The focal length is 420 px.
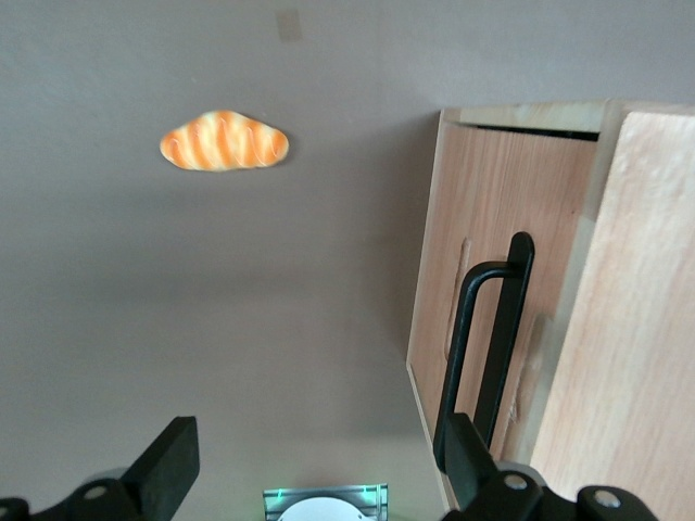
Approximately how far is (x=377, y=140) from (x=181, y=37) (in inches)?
9.33

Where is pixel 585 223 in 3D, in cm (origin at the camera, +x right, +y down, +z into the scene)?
(10.9, -2.0, 19.4)

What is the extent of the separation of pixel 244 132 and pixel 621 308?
1.261 ft

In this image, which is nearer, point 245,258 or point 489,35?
point 489,35

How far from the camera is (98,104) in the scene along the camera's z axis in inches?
18.35

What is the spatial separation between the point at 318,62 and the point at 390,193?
0.548 ft

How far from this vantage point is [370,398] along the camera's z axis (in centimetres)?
60.9

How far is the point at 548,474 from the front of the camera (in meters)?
0.235

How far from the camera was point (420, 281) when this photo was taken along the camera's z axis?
0.541m

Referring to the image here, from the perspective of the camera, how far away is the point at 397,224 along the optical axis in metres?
0.524

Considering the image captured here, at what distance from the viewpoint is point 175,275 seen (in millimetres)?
535

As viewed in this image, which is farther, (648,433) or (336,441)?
(336,441)

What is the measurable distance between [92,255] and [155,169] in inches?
5.55

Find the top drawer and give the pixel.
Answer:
[494,315]

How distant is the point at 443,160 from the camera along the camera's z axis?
473mm

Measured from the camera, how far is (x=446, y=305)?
42.6 cm

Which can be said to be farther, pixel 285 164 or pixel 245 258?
pixel 245 258

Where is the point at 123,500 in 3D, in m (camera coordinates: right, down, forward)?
(-0.053, 0.055, 0.098)
